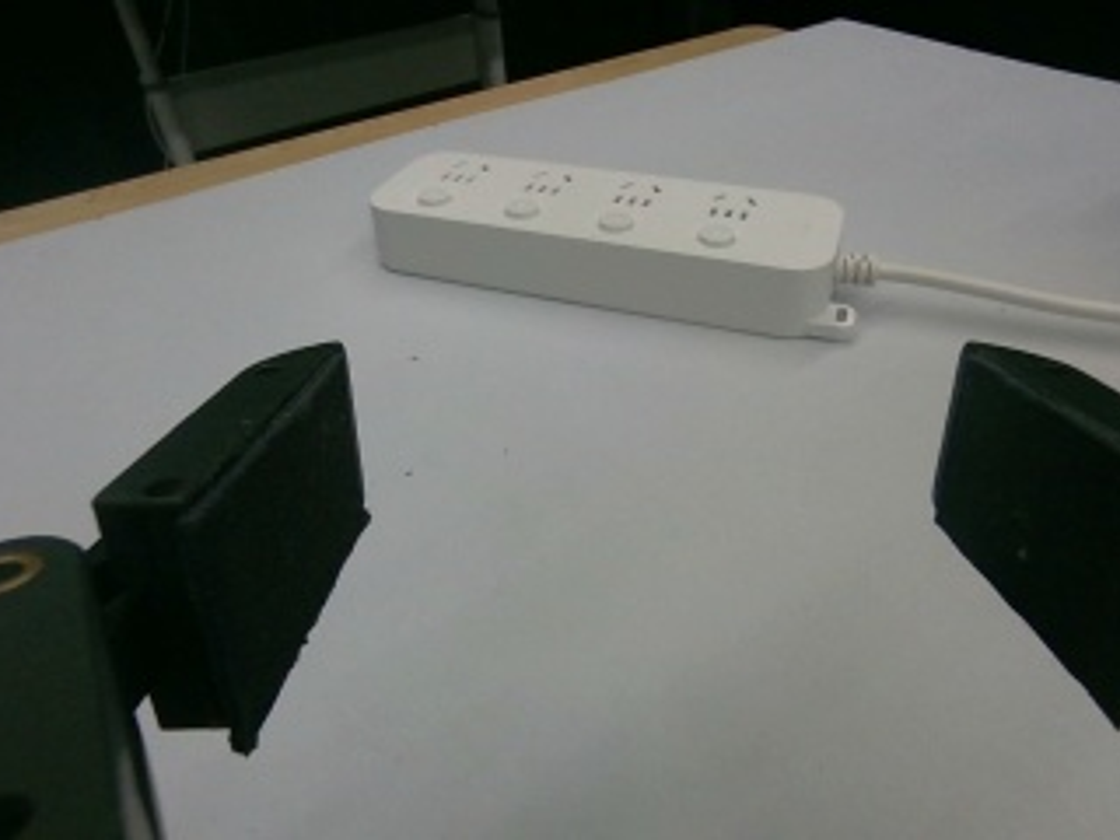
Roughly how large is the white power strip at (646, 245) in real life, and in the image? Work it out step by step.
Real size ~ 19.6 cm
Edges: (371, 209), (836, 271)
Apparent size = sqrt((836 - 371)**2 + (271 - 209)**2) = 469 px
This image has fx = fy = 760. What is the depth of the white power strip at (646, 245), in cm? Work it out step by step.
Depth = focal length * real size / apparent size = 760 * 19.6 / 469 = 31.8 cm
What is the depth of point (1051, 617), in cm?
8.7
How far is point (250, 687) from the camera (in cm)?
7.6
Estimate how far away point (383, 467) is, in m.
0.249
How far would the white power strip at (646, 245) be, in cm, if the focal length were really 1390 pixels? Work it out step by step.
Depth = focal length * real size / apparent size = 1390 * 19.6 / 469 = 58.1 cm
